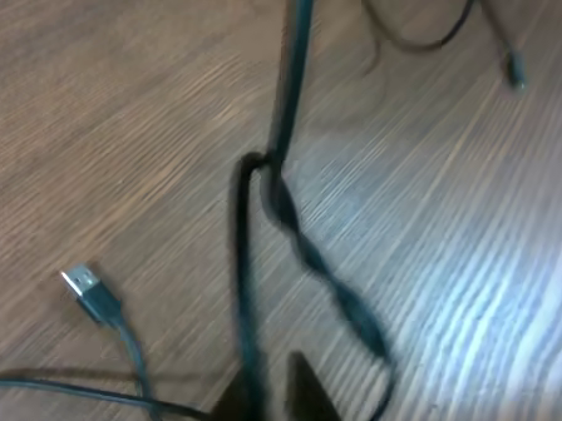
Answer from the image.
### Give an estimate of the overall length of the small plug at pixel [95, 298]. Report lengths in cm. Reply in plain English.
3 centimetres end to end.

